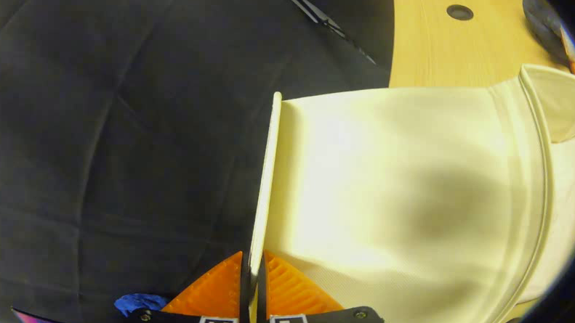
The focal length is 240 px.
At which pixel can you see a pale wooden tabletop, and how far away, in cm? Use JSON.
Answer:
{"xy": [435, 52], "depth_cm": 29.8}

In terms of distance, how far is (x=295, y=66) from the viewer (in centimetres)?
62.1

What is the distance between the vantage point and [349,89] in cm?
78.2

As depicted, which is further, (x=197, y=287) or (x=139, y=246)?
(x=139, y=246)

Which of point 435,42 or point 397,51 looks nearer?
point 435,42

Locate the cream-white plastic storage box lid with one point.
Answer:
(266, 179)

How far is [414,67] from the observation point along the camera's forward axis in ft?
1.06

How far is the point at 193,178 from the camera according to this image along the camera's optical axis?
529 millimetres

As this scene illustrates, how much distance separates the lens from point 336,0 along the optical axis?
56.1 cm

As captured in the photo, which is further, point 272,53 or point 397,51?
point 272,53

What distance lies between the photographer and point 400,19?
35.3cm

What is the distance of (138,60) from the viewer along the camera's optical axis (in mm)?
374

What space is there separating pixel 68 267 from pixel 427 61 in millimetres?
893

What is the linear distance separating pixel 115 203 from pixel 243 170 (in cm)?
33.4

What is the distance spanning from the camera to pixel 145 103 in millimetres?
413

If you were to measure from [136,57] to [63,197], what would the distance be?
1.215ft

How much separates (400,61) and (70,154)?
646 millimetres

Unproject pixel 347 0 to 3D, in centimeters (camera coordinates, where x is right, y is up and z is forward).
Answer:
(20.5, 54.5, 53.9)

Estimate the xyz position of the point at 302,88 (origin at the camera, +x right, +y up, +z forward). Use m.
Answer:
(0.047, 0.239, 0.660)
